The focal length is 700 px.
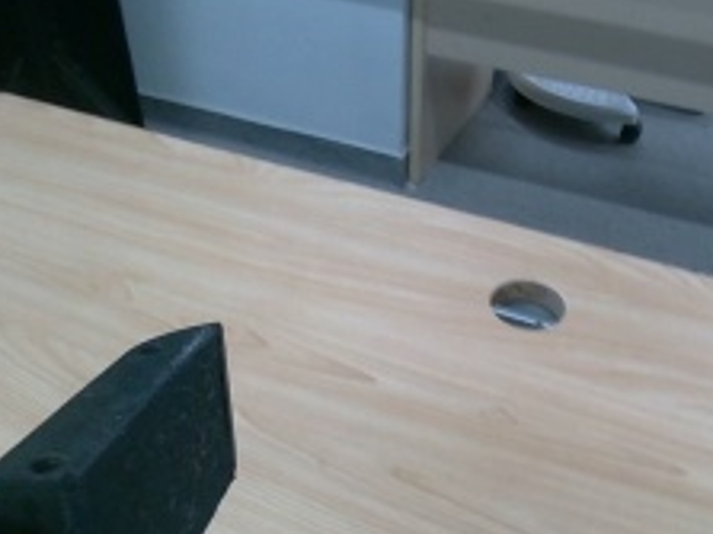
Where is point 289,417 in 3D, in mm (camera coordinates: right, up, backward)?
(-35, -82, -380)

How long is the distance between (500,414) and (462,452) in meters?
0.035

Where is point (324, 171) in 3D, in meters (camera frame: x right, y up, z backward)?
(-0.069, 0.228, -1.711)

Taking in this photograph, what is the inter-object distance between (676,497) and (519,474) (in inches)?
3.16

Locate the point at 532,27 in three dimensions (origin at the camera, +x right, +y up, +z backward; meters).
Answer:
(0.352, 0.476, -1.376)

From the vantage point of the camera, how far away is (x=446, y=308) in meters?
0.448

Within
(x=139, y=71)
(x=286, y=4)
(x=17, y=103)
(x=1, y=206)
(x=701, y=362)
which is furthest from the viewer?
(x=139, y=71)

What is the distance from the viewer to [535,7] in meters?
1.352

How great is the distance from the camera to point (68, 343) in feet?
1.422

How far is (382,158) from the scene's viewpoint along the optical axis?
1.700 metres

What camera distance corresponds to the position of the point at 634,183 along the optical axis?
5.499ft

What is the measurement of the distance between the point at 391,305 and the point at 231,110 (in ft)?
4.828

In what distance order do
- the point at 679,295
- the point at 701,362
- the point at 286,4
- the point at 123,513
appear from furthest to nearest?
the point at 286,4
the point at 679,295
the point at 701,362
the point at 123,513

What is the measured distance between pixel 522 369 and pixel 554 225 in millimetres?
1200

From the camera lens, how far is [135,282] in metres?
0.477

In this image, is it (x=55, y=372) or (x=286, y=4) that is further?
(x=286, y=4)

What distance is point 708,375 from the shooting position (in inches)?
15.48

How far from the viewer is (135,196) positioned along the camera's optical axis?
0.559m

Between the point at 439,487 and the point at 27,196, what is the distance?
15.48 inches

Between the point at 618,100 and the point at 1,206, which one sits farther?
the point at 618,100

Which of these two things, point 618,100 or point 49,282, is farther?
point 618,100

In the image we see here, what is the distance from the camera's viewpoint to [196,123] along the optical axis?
183.0 cm

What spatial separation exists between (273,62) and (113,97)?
369mm
